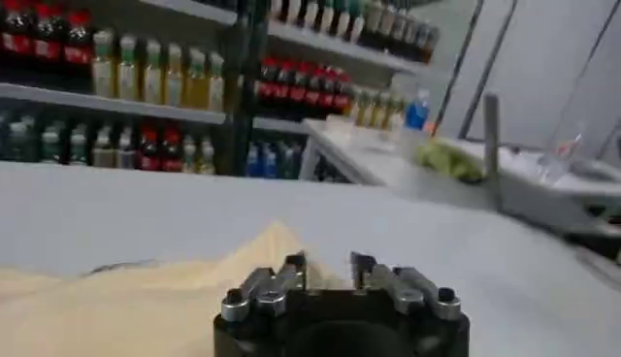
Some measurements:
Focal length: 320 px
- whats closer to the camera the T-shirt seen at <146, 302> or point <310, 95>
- The T-shirt seen at <146, 302> is nearer.
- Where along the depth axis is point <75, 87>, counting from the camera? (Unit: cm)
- Close to 100.9 centimetres.
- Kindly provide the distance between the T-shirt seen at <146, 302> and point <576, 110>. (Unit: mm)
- The distance is about 3689 millimetres.
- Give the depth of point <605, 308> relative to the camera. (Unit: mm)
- Estimated at 437 millimetres.
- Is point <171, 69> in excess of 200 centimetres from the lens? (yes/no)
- no
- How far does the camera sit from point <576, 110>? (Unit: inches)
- About 112.0 inches from the camera.
